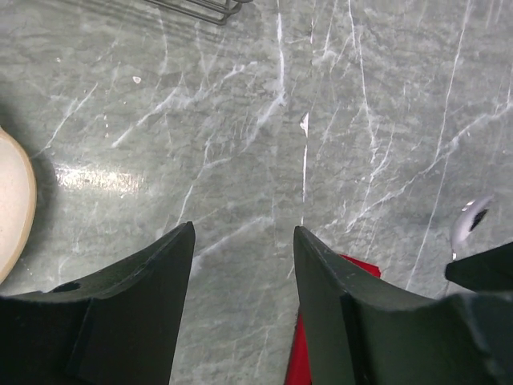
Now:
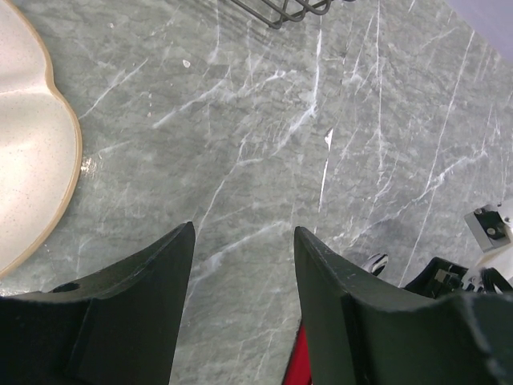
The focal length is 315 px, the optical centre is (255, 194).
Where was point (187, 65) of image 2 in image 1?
[138, 80]
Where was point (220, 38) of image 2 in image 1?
[168, 47]
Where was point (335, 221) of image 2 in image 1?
[325, 209]
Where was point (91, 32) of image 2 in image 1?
[40, 70]
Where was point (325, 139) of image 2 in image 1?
[301, 125]
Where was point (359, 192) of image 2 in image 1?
[350, 174]
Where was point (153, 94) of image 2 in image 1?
[108, 115]
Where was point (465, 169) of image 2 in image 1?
[486, 128]
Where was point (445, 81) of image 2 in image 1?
[445, 34]
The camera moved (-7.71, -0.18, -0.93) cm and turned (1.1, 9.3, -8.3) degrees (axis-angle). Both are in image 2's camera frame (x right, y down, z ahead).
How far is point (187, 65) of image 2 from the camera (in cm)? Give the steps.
Same point in image 1: (138, 80)
Lens distortion: small
Without the rotation = (138, 80) rotated by (-1.1, -9.3, 8.3) degrees = (96, 58)
Shift in x = 96 - 187 = -91 px
Pixels from centre = 96 - 255 = -159 px
Depth = (focal length · move right - pixels from centre · move ahead) / shift = (315 · (-7.71) - (-159) · (-0.93)) / (-91) = (-2428.65 - 147.87) / (-91) = -2576.52 / (-91) = 28.3 cm
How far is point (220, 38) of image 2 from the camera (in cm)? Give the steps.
Same point in image 1: (168, 47)
Lens distortion: small
Without the rotation = (168, 47) rotated by (-1.1, -9.3, 8.3) degrees = (135, 31)
Shift in x = 135 - 220 = -85 px
Pixels from centre = 135 - 255 = -120 px
Depth = (focal length · move right - pixels from centre · move ahead) / shift = (315 · (-7.71) - (-120) · (-0.93)) / (-85) = (-2428.65 - 111.6) / (-85) = -2540.25 / (-85) = 29.9 cm
